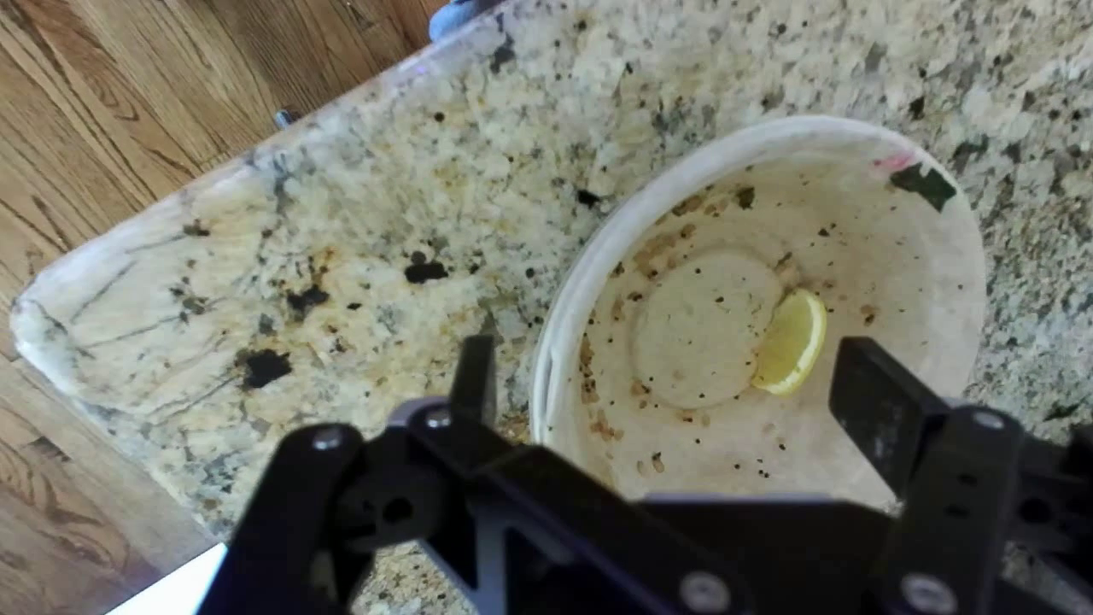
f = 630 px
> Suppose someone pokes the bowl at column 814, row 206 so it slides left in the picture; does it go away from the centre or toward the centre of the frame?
toward the centre
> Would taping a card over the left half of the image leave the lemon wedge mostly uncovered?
yes
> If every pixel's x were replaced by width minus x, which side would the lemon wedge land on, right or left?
left
